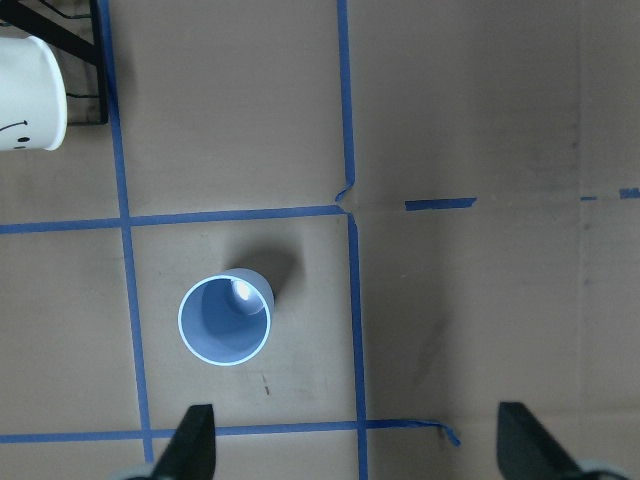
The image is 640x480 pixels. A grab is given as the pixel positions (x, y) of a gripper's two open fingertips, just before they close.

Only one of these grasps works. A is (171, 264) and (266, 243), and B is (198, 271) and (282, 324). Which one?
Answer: B

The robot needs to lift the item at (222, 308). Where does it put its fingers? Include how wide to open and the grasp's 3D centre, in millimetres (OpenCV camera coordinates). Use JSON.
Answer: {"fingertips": [[192, 281], [271, 341]], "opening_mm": 90, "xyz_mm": [-84, 66, 421]}

